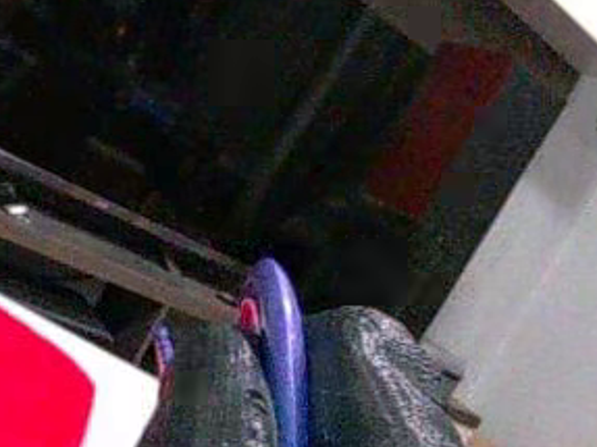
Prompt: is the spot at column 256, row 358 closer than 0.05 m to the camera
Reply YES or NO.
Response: NO

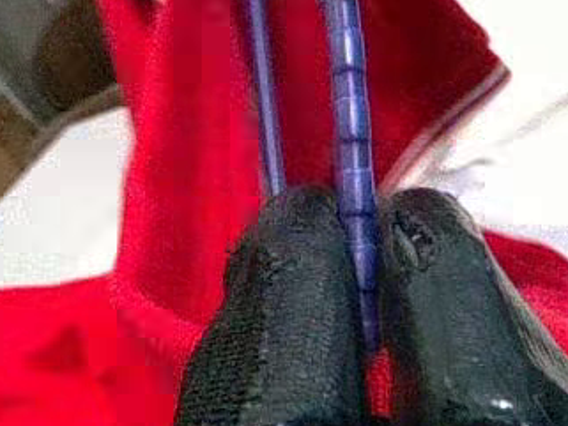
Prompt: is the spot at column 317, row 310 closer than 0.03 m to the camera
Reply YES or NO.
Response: NO

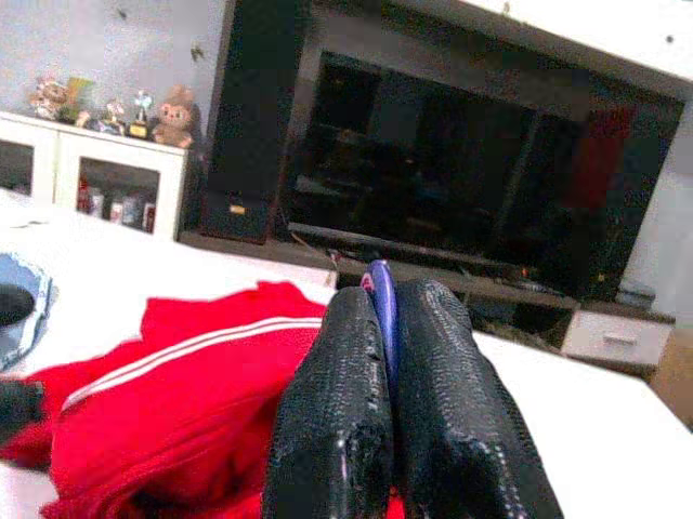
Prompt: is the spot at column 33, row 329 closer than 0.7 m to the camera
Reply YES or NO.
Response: YES

